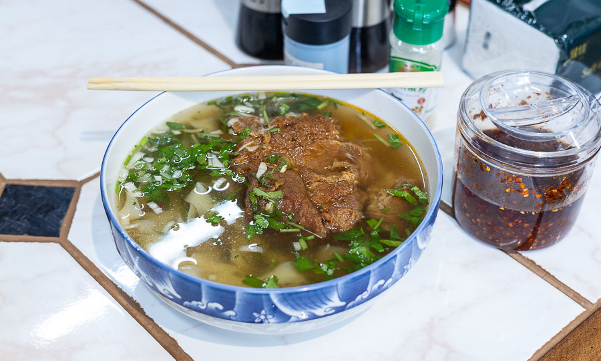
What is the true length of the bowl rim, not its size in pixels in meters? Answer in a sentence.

It's about 0.184 m long.

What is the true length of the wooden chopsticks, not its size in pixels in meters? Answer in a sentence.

It's about 0.240 m long.

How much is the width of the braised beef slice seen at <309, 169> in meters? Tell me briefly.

Somewhere near 0.081 m.

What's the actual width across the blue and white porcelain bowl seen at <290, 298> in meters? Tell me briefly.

Approximately 0.179 m.

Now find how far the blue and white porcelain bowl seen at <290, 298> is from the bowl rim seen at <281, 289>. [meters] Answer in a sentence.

It comes to 0.007 m.

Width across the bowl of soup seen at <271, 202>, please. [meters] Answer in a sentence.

It's about 0.213 m across.

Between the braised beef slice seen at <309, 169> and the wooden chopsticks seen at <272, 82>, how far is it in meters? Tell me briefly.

Just about 0.066 m.

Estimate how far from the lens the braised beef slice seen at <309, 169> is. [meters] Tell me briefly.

Looks like 0.588 m.

